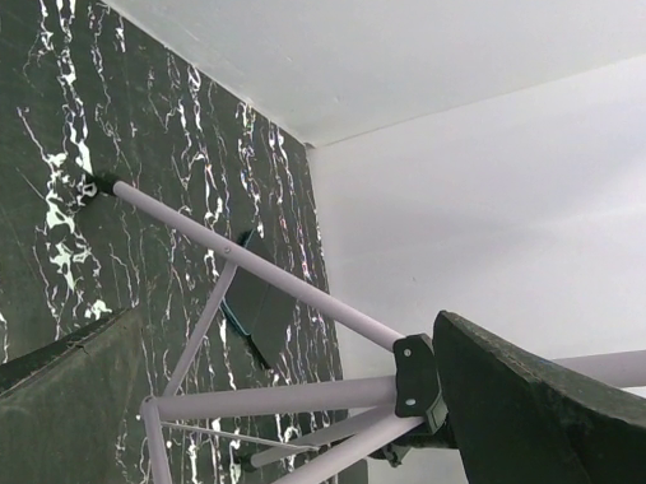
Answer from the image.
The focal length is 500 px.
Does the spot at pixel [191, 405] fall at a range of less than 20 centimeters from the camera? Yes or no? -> no
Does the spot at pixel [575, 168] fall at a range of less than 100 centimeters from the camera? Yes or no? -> yes
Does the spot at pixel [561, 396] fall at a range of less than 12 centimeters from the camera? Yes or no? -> yes
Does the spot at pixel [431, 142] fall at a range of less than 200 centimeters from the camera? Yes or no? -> yes
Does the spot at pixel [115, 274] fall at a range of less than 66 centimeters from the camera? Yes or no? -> yes
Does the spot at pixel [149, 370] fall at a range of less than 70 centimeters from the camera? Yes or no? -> yes
